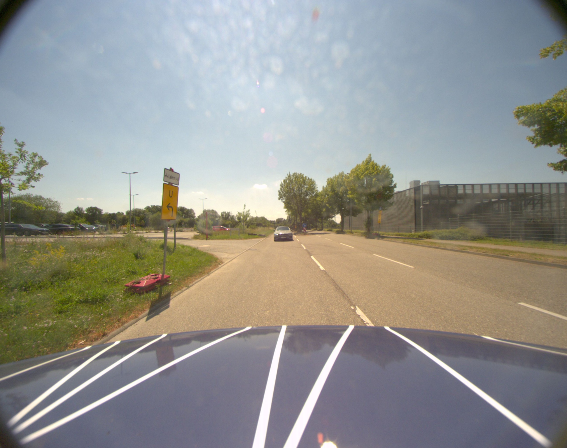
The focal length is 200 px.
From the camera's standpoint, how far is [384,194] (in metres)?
18.8

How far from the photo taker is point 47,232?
22520 mm

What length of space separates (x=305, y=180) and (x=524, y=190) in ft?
107

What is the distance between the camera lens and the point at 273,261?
9.32 m

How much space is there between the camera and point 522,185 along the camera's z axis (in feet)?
96.2

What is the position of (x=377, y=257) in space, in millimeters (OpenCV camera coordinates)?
(4397, 1484, 9417)

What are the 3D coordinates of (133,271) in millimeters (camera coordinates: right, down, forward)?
(-4491, 1336, 5906)

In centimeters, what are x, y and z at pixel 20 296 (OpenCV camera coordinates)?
(-545, 145, 411)

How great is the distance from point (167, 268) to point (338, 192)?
27.0 metres

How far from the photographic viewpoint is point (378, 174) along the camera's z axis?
19.3m

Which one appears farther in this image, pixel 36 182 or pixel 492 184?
pixel 492 184

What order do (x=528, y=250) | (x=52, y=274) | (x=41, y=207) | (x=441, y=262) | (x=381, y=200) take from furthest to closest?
(x=41, y=207), (x=381, y=200), (x=528, y=250), (x=441, y=262), (x=52, y=274)

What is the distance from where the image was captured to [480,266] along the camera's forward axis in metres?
6.98

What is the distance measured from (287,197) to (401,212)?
20.4 metres

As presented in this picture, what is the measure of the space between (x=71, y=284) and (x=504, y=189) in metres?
45.8

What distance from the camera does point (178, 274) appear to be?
633 cm

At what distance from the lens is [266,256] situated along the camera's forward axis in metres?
10.6

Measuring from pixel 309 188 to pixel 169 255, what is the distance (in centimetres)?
2689

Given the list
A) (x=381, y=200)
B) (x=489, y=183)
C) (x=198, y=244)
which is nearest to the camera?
(x=198, y=244)

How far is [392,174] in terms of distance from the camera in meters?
20.0

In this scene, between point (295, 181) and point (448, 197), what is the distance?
23537 millimetres

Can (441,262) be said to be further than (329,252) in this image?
No

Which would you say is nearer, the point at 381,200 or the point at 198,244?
the point at 198,244
